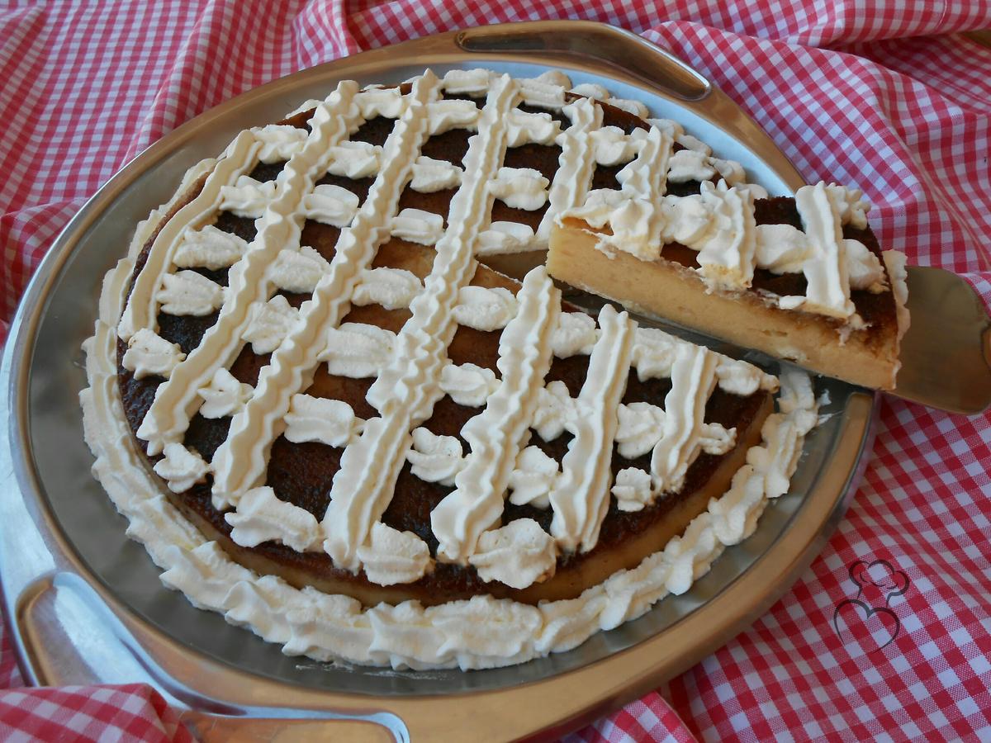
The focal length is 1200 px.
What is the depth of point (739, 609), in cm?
41.1
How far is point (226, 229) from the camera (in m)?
0.485
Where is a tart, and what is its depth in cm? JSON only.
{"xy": [418, 387], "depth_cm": 43.1}
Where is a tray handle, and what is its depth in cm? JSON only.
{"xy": [595, 49], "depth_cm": 60.0}
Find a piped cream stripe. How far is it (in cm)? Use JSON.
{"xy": [418, 348], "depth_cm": 44.1}
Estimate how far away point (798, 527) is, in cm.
43.2
